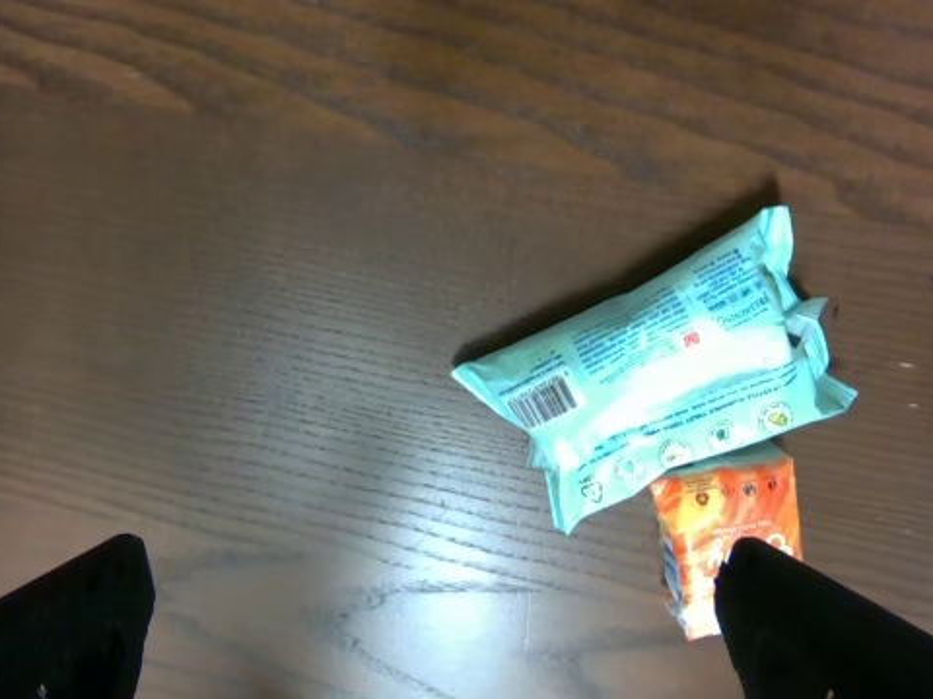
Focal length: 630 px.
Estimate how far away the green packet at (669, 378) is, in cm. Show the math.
Physical span: about 12.1 cm
Endpoints: (531, 450), (823, 300)
Span in the image = sqrt((823 - 531)^2 + (450 - 300)^2) = 328 px
Depth = focal length * physical span / span in the image = 630 * 12.1 / 328 = 23.2 cm
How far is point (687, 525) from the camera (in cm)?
23.9
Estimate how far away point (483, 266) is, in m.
0.246
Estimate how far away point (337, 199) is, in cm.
24.2
